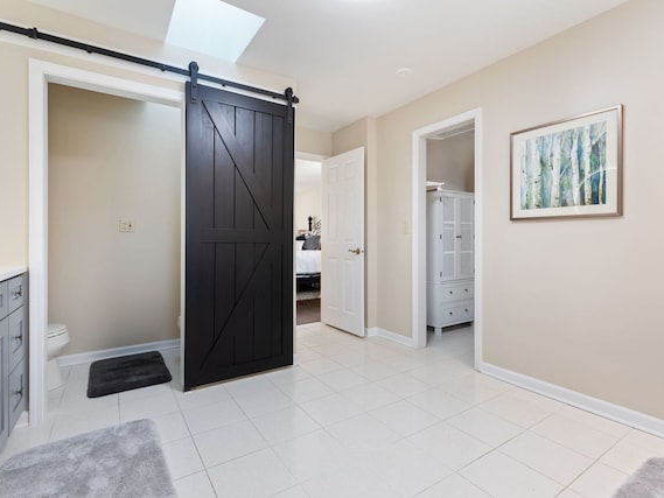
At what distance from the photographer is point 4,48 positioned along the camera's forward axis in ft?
6.40

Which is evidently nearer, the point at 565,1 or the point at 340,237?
the point at 565,1

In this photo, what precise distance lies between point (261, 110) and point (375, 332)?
267cm

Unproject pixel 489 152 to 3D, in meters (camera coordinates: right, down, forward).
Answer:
(1.29, -0.79, 2.79)

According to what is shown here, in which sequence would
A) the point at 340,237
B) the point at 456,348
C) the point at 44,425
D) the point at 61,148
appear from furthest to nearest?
1. the point at 340,237
2. the point at 456,348
3. the point at 61,148
4. the point at 44,425

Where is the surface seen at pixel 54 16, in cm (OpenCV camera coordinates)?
(-172, -144, 209)

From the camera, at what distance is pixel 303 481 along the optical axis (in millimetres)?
1548

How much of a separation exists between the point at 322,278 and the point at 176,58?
2.83 m

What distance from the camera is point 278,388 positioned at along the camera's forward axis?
2.53 m

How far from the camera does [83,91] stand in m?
3.01

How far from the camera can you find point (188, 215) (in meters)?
2.44

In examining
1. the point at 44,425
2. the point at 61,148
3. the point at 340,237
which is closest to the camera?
the point at 44,425

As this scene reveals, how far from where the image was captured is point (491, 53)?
2583mm

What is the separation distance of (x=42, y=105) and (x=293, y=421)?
2442 millimetres

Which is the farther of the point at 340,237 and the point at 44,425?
the point at 340,237

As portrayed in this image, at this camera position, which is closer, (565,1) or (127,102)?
(565,1)

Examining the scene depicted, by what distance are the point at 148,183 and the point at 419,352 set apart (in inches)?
124

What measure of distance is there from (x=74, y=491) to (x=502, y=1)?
131 inches

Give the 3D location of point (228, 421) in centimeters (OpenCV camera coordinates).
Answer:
(-63, 105, 206)

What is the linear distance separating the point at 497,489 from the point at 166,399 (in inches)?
80.9

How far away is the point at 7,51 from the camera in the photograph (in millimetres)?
1958

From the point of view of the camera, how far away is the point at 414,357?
3242 mm

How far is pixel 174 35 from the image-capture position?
7.94 ft
